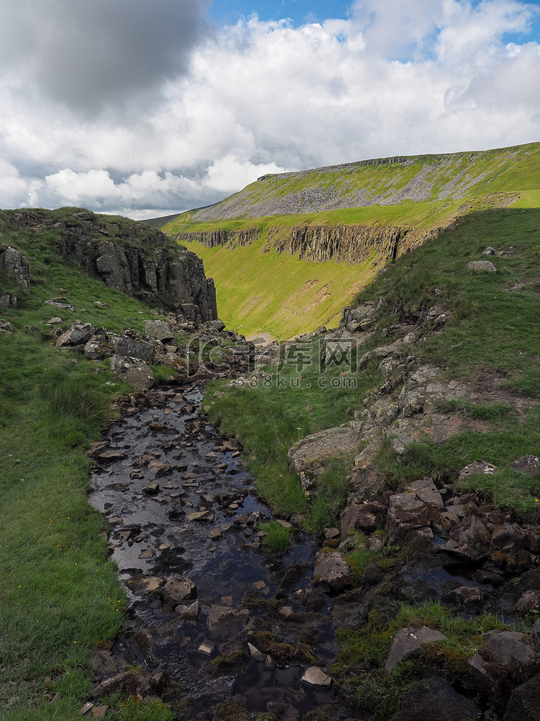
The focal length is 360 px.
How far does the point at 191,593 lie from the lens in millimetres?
9414

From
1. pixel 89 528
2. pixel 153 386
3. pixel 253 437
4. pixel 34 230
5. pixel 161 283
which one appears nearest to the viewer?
pixel 89 528

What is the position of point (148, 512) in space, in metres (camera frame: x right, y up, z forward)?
(-4.39, -5.51, 13.10)

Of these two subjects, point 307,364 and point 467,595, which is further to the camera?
point 307,364

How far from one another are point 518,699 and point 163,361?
27.9m

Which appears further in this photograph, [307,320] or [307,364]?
[307,320]

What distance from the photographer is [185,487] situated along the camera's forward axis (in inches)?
580

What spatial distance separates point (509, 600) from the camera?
22.4 feet

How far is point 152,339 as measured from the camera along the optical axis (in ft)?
106

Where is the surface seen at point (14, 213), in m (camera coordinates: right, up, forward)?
(-31.09, 17.94, 44.09)

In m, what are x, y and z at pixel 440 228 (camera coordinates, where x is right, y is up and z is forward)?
(28.55, 22.03, 60.69)

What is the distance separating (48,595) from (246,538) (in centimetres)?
558

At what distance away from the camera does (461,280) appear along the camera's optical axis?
74.5 ft

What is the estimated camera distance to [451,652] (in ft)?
18.7

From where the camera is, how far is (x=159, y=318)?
40.9 metres

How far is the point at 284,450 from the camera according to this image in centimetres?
1622

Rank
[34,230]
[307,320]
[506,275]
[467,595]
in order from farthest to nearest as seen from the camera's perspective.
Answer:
[307,320] → [34,230] → [506,275] → [467,595]

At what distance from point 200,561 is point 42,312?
26.7 meters

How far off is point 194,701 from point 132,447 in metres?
12.6

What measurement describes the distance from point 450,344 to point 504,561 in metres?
11.3

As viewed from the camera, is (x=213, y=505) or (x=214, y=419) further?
(x=214, y=419)

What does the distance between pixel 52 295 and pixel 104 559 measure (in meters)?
30.2

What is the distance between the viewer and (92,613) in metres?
8.36
